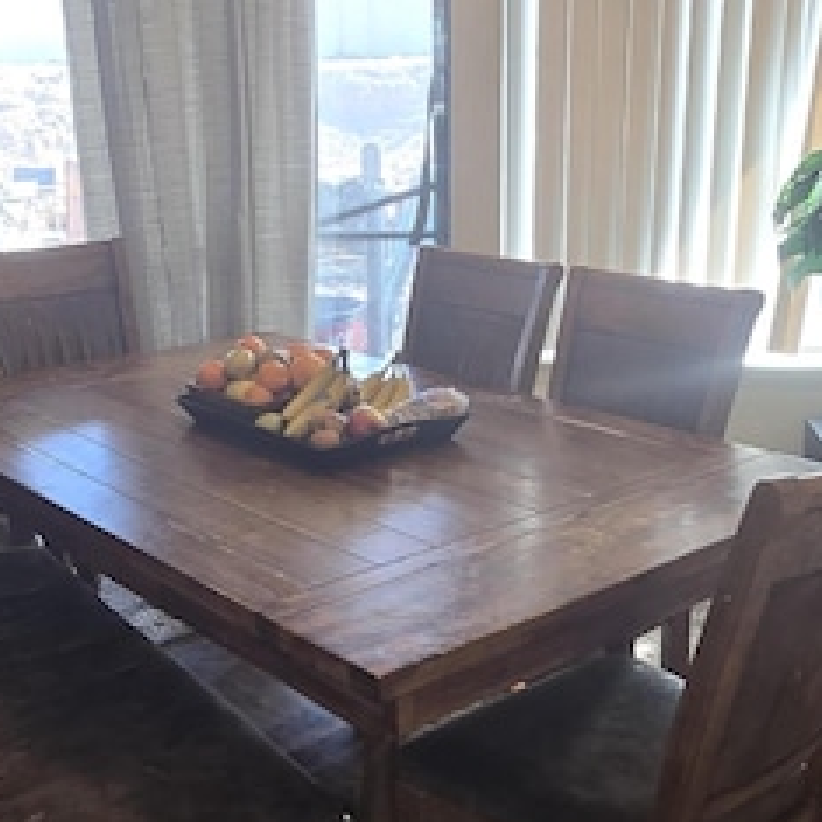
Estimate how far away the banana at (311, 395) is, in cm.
196.3
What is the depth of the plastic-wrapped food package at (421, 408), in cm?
195.6
